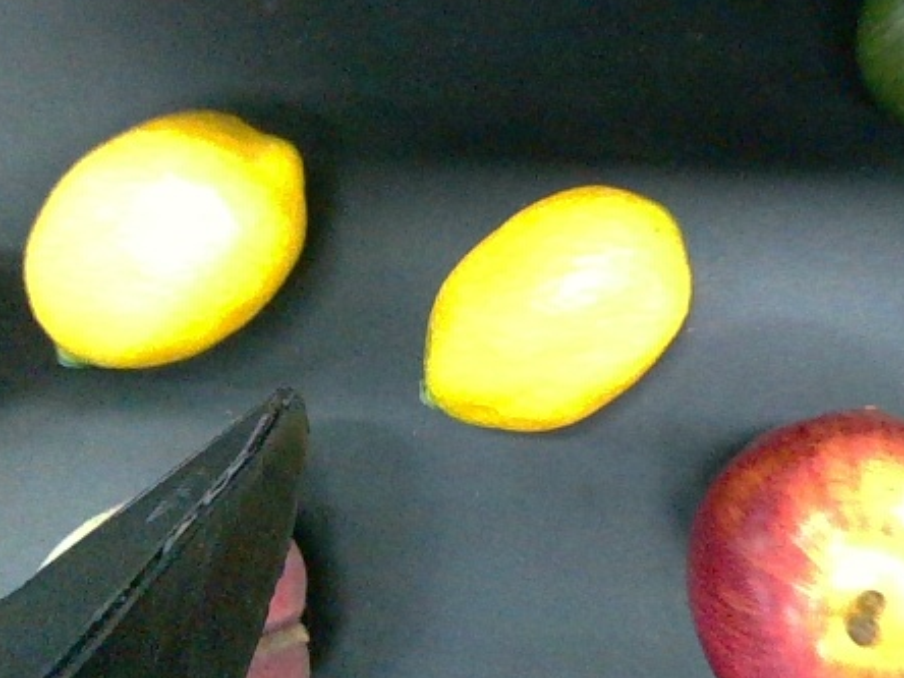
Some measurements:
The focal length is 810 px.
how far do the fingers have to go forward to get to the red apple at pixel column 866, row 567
3.7 centimetres
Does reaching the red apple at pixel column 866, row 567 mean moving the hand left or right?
right
